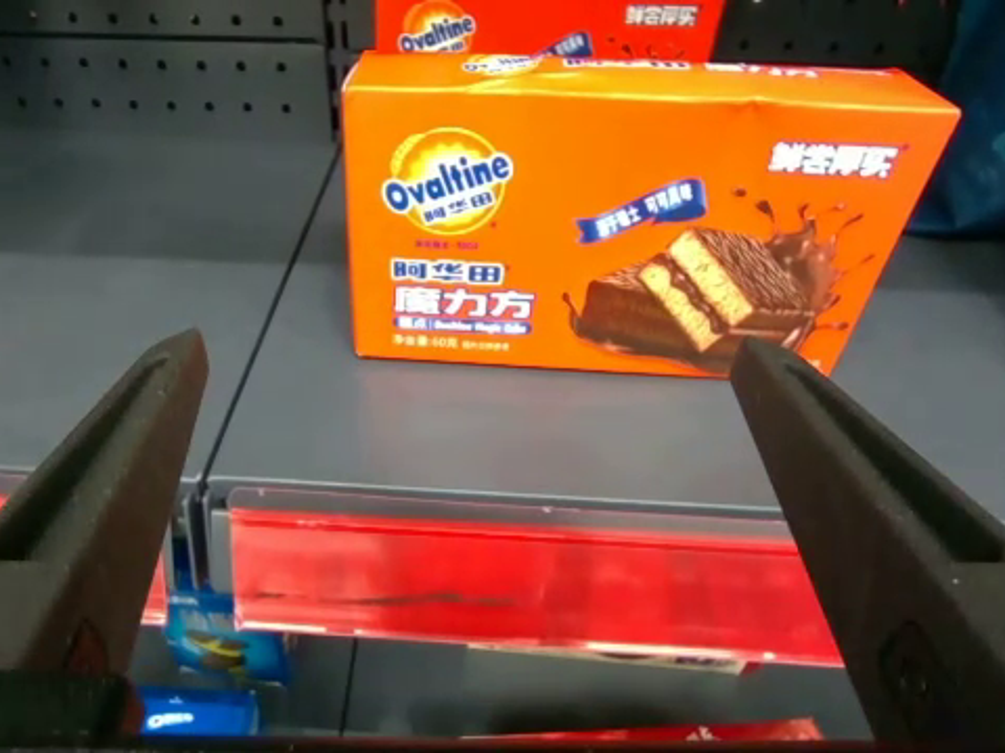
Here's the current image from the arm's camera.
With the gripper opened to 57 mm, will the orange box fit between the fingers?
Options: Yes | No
No
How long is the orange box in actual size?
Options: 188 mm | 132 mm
188 mm
